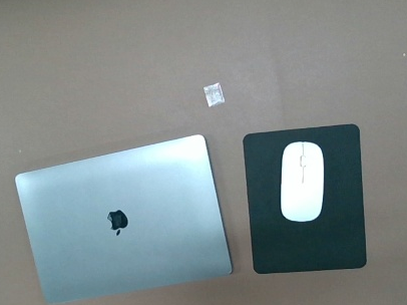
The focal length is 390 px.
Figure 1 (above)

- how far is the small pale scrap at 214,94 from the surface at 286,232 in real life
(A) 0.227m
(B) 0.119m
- A
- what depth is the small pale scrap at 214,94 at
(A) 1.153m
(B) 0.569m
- B
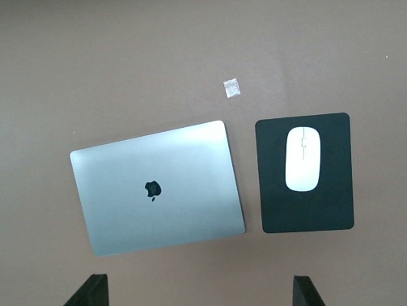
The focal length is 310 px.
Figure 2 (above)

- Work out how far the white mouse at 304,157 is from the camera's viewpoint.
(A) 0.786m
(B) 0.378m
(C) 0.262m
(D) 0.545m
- D
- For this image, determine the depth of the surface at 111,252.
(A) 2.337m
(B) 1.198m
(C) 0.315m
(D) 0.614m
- D
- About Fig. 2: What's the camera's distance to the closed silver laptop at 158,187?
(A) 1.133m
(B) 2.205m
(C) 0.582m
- C
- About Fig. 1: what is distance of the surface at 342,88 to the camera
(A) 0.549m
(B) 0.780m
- A
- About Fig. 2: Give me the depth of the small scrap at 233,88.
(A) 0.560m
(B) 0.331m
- A
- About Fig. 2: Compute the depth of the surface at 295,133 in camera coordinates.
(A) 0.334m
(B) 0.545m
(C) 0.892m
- B
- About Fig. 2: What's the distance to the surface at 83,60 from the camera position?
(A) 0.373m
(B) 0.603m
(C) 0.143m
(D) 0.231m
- B
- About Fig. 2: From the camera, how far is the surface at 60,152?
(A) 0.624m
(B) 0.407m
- A
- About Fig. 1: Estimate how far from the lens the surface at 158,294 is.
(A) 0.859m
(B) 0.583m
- B
